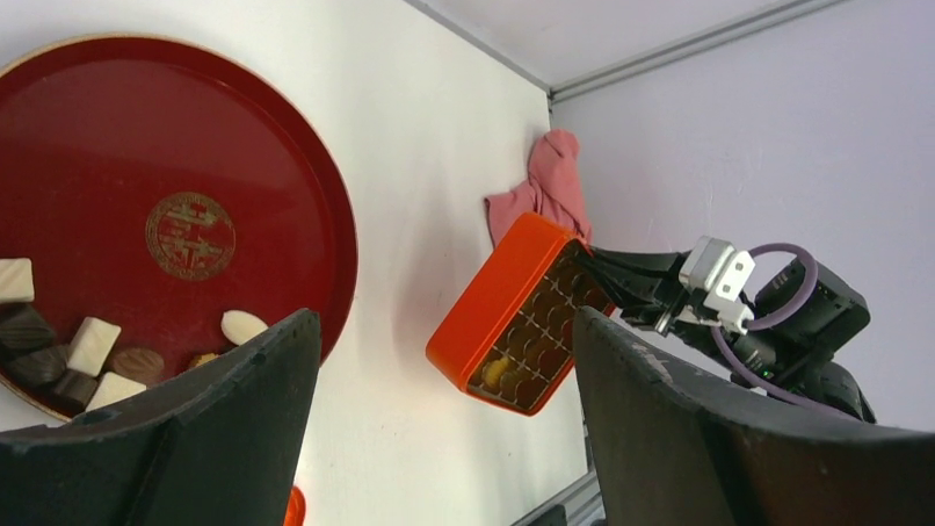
(1) The red plate at pixel <144, 171> stays where it is. Does the white square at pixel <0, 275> need to move up or down in the image to get there?
Solution: up
(2) Relative position in the image: is the red plate at pixel <144, 171> right or left of the white square?
Solution: right
(3) Would 0.47 m of travel straight ahead put the fingertips short of the red plate at pixel <144, 171>? Answer yes or no.
Solution: No
